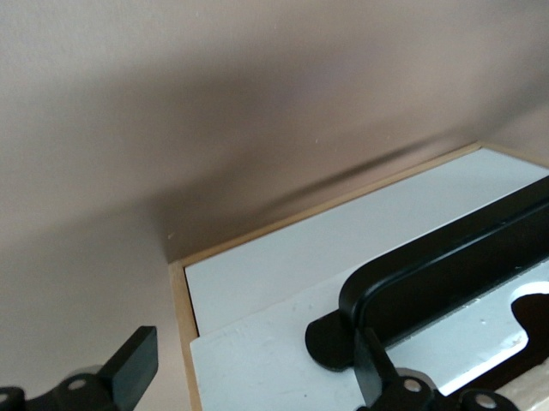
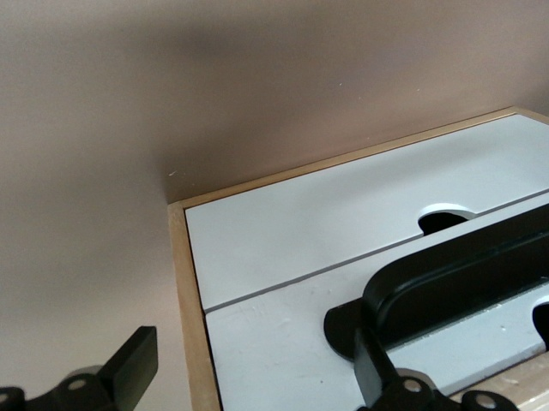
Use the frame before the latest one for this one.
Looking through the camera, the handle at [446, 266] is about 17.3 centimeters away.
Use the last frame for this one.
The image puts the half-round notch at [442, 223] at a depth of 22.0 centimeters.
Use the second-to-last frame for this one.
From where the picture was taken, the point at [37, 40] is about 18.9 centimeters away.
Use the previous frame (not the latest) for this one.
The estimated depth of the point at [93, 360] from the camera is 30.0 centimeters.
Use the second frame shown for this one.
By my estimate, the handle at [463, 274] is 15.4 centimeters from the camera.
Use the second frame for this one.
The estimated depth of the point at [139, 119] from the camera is 22.3 centimeters.
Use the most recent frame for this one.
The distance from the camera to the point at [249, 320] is 17.8 centimeters.
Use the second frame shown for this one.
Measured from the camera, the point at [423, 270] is 15.0 centimeters away.
